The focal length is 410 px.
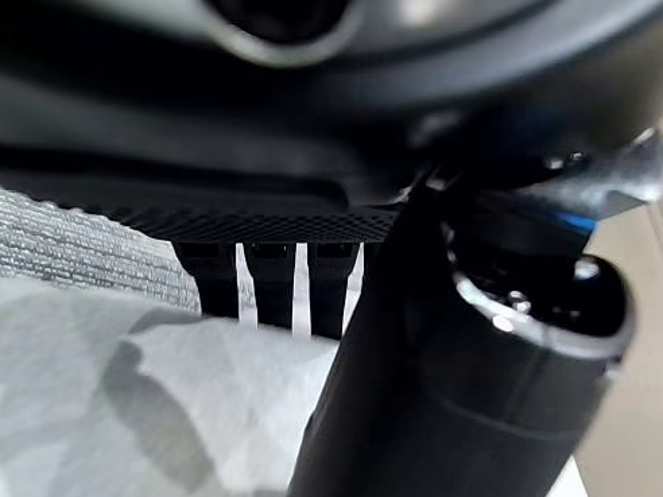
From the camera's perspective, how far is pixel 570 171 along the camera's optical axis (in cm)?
6.3

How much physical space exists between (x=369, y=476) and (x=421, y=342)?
0.094 ft

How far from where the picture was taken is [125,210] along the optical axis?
7.5 centimetres

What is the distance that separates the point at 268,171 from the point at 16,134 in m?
0.04

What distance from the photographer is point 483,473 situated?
0.221 feet

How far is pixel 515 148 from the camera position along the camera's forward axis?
0.204ft

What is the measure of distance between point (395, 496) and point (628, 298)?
0.177 feet

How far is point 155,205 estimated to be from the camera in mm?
72

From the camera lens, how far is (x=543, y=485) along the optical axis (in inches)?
2.71

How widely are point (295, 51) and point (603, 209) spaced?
52 mm

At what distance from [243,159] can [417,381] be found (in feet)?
0.15

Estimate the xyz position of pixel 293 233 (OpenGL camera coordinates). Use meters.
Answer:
(-0.008, 0.003, -0.088)

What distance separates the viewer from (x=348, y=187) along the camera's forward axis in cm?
6.7

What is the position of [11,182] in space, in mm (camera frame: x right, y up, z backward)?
(-55, 11, -70)

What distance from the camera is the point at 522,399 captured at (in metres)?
0.06

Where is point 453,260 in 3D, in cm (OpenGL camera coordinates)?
(1.9, -0.2, -6.3)

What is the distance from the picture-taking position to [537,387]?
0.194 feet

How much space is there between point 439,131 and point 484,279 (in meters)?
0.02
